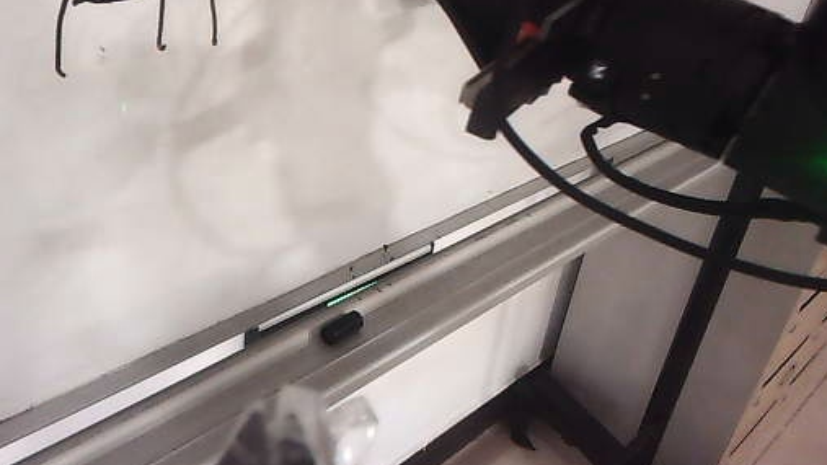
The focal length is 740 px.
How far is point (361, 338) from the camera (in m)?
0.552
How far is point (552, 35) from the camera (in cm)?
27.7
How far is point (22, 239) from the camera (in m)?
0.364
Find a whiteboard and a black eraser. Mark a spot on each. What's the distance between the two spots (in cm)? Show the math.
Whiteboard: at (23, 227), depth ≈ 36.2 cm
Black eraser: at (343, 325), depth ≈ 55.3 cm
Gap across the image ≈ 18.4 cm
Depth gap = 55.3 − 36.2 = 19.1 cm
Total distance = √(gap across the image² + depth gap²) = √(18.4² + 19.1²) = 26.5 cm
